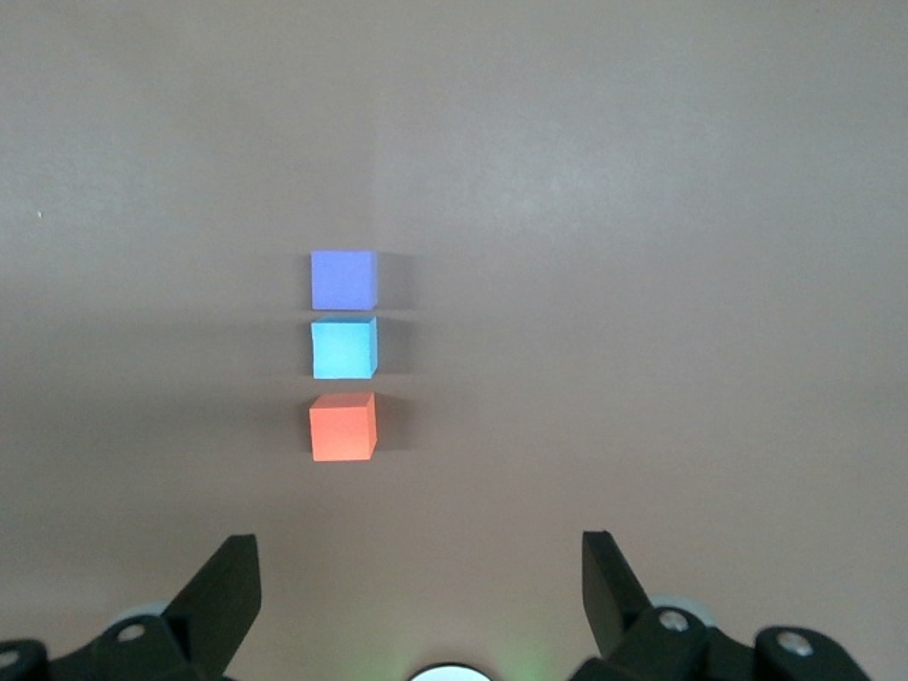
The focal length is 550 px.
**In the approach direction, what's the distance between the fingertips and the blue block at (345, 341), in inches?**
Roughly 16.9 inches.

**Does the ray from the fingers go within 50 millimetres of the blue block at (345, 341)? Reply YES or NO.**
NO.

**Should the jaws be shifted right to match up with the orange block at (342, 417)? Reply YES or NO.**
NO.

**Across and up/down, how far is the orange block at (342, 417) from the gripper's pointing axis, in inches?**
Move the gripper 4.3 inches left and 2.8 inches down.

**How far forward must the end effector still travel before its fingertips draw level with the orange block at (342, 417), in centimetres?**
I'd say 42.2 centimetres.

